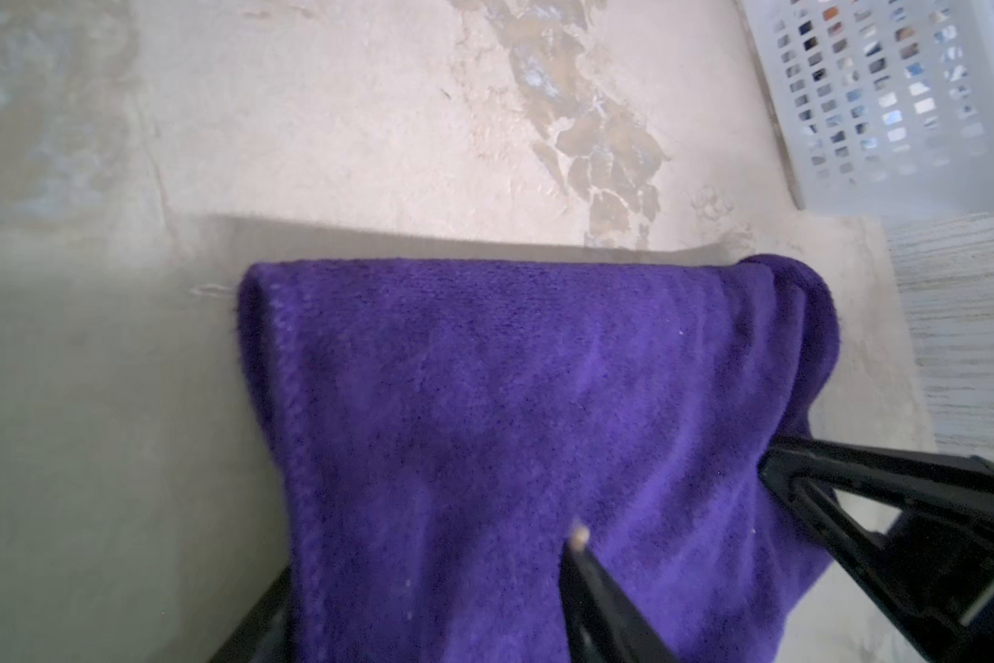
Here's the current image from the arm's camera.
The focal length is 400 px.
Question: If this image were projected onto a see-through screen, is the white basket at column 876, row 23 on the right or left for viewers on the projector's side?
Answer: Right

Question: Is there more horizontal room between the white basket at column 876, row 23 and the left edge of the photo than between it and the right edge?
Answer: Yes

